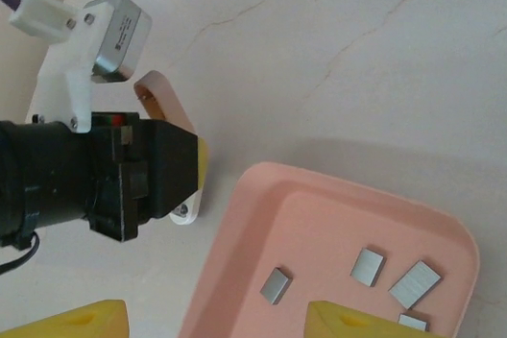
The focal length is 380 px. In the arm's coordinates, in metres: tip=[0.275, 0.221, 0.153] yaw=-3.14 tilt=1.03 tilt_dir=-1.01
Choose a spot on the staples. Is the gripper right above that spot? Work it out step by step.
Staples: pixel (368, 266)
Spot straight below the gripper: (394, 319)
Offset right in the picture ≈ -0.009 m
Offset up in the picture ≈ 0.027 m
Picture right, in the arm's axes = (cos(yaw), sin(yaw)) = (cos(-3.14), sin(-3.14)) = (-1.000, -0.002)
Picture up, in the arm's axes = (-sin(yaw), cos(yaw)) = (0.002, -1.000)
Move = offset right * picture right + offset up * picture up = -0.009 * (-1.000, -0.002) + 0.027 * (0.002, -1.000) = (0.009, -0.027) m
Goal = tip + move = (0.275, 0.221) + (0.009, -0.027) = (0.284, 0.194) m
Distance to move = sqrt(0.009^2 + (-0.027)^2) = 0.028 m
Lined up (within 0.02 m)? 0.028 >= 0.02, so no
